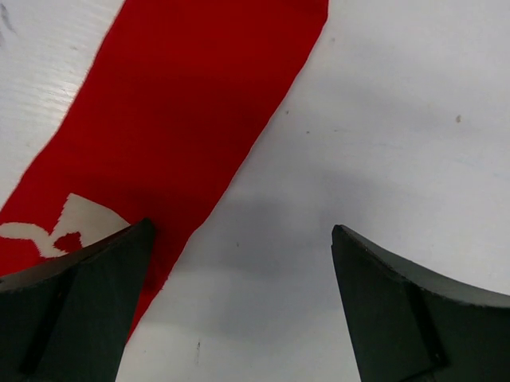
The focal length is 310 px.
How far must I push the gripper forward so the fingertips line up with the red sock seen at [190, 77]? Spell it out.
fifty-two millimetres
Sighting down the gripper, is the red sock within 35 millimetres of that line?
no
